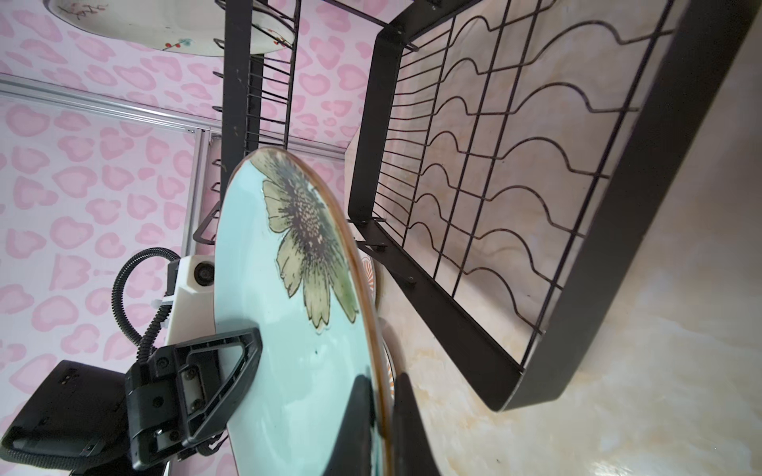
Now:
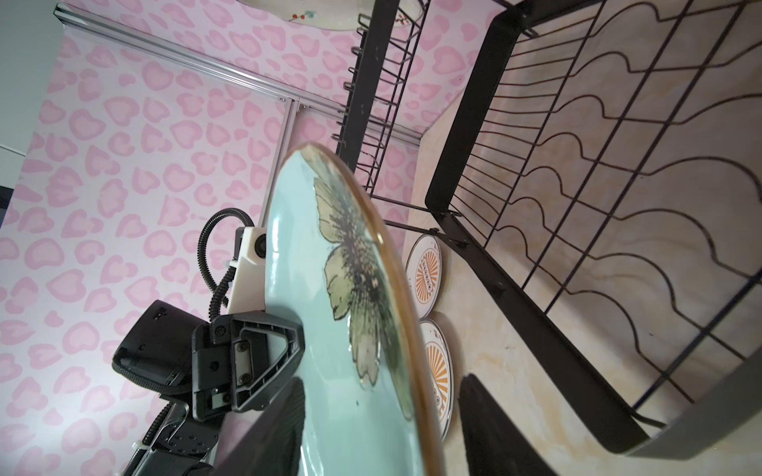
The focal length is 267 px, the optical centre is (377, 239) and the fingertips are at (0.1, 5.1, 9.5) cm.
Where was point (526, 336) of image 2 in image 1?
[430, 320]
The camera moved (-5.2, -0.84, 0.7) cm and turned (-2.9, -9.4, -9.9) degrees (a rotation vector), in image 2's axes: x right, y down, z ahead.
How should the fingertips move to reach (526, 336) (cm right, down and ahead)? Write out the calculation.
Match in image 1: (430, 320)
Lens distortion: small
Corrected for the turn = (430, 320) rotated by (2.9, 9.4, 9.9) degrees = (462, 321)
Shift in x = 462 - 526 = -64 px
Pixels from centre = 462 - 377 = 85 px
Depth = (focal length * move right - pixels from centre * move ahead) / shift = (267 * (-5.2) - 85 * 0.7) / (-64) = (-1388.4 - 59.5) / (-64) = -1447.9 / (-64) = 22.6 cm
Right of the camera ≈ 12.6 cm
Down from the camera ≈ 7.7 cm
From the fingertips = (right, down, depth) - fingertips = (12.6, 7.7, 22.6) - (0.1, 5.1, 9.5) = (12.5, 2.6, 13.1) cm
Between the fingers? no
